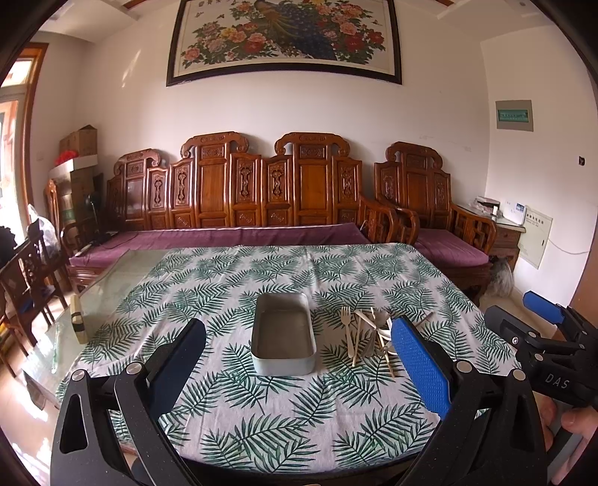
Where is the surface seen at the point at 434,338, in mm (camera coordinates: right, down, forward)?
(331, 203, 462)

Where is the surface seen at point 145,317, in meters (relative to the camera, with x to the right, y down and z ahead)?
(-0.418, 0.170, 0.509)

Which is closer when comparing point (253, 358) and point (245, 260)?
point (253, 358)

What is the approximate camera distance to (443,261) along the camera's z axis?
1.085m

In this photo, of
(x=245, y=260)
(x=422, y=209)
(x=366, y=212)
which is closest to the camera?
(x=245, y=260)

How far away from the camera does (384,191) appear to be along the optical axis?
155.0 cm

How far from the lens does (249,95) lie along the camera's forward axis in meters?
1.320

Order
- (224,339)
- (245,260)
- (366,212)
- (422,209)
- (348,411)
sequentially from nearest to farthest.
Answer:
1. (348,411)
2. (224,339)
3. (245,260)
4. (366,212)
5. (422,209)

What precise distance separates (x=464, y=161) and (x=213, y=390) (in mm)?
2264

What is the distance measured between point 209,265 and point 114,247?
1003mm

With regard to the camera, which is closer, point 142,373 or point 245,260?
point 142,373

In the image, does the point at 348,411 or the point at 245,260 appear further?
the point at 245,260

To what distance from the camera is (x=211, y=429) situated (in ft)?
0.900

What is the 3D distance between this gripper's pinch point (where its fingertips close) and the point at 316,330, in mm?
410

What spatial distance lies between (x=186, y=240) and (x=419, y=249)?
1.360m

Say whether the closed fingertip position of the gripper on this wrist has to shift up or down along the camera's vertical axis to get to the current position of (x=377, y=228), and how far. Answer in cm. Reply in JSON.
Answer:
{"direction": "up", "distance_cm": 18.4}

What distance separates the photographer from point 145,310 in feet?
1.755

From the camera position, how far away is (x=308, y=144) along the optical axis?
57.18 inches

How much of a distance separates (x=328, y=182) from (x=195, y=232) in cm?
96.4

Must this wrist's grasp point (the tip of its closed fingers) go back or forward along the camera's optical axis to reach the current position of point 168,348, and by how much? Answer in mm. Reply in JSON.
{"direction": "back", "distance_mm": 48}

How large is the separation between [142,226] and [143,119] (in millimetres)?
888

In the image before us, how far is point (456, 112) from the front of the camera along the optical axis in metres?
1.356

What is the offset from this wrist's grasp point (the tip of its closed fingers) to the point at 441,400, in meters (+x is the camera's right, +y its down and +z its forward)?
(0.053, 0.019, -0.071)

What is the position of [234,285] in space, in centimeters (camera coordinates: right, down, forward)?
(-19.4, 9.5, 67.8)

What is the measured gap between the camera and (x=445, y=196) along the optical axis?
1.549 metres

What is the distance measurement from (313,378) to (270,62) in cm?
181.0

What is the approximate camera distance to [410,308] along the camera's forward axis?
22.62 inches
